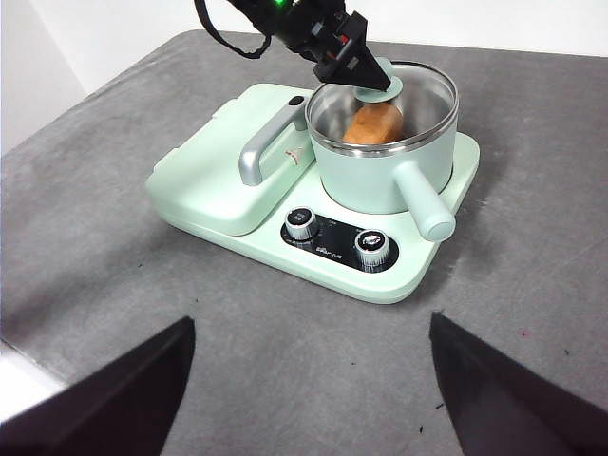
[INFO] axial distance tip to the steamer at (381,180): 31.0 centimetres
[INFO] axial distance tip to the orange-brown potato at (375,123): 34.2 centimetres
[INFO] in-hand camera vertical offset from the gripper's centerline to the orange-brown potato at (375,123): up: 1.2 centimetres
